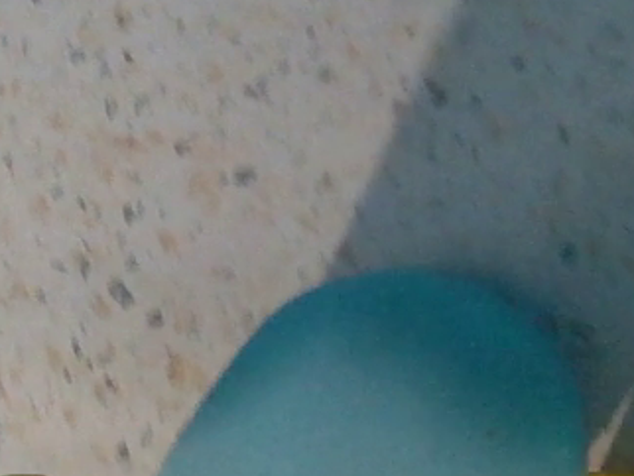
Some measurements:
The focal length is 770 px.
Roughly how far is the spot at pixel x=162, y=423 from the spot at pixel x=532, y=248 in the actual scene? Answer in cm. Tell me briefly.
Answer:
6.2 centimetres
What's the distance to the spot at pixel x=162, y=423 from the camera position? Answer in cm. Answer in a sentence.
Answer:
The depth is 11.9 centimetres.
What depth would a depth sensor at the camera report for the spot at pixel x=10, y=44? Answer in cm. Tell me briefly.
Answer:
13.2 centimetres, roughly.
What distance is the spot at pixel x=225, y=445 from the camera at? Answer in cm. Answer in a sentence.
Answer:
It's roughly 9.4 centimetres from the lens.
i need the depth for the spot at pixel x=501, y=146
Answer in cm. Tell me briefly.
Answer:
Roughly 10.0 centimetres.
What distance is the spot at pixel x=428, y=26 from the camera at? Answer in cm. Answer in a sentence.
Answer:
The depth is 10.4 centimetres.
